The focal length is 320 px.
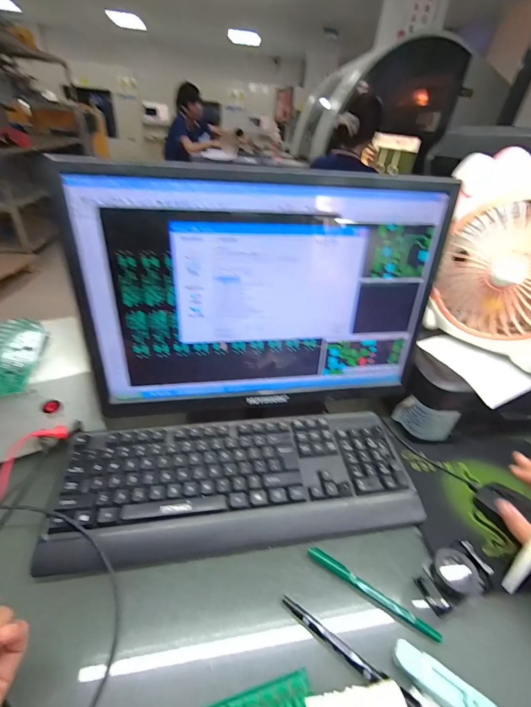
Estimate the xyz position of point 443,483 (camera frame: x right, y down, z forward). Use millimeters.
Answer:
(249, 182, 442)

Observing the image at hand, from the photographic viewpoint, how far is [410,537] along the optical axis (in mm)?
381

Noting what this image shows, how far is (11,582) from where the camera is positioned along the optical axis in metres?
0.30

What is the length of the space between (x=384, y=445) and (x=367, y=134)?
5.488 ft

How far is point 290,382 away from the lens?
0.45m

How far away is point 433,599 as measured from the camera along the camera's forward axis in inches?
12.94

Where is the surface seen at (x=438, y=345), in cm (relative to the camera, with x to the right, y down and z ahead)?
(29.0, -1.4, 53.2)

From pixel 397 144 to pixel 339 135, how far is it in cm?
78.9

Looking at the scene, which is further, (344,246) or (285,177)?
(344,246)

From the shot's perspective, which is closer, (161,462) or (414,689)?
(414,689)

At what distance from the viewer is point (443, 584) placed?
1.003 feet

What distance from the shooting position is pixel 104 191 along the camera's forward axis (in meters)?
0.31

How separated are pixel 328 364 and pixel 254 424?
5.33 inches

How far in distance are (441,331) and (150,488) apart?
502 mm

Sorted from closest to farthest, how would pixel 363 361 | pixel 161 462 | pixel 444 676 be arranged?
1. pixel 444 676
2. pixel 161 462
3. pixel 363 361

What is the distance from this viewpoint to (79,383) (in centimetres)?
39.9

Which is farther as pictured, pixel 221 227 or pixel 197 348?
pixel 197 348

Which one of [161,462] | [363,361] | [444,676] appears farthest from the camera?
[363,361]

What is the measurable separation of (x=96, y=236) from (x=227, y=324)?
0.546ft

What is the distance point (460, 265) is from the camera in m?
0.48

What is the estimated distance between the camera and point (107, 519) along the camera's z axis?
34.3cm

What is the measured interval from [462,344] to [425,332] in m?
0.06

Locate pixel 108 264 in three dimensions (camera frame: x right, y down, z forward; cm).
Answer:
(-16.7, -9.5, 33.7)
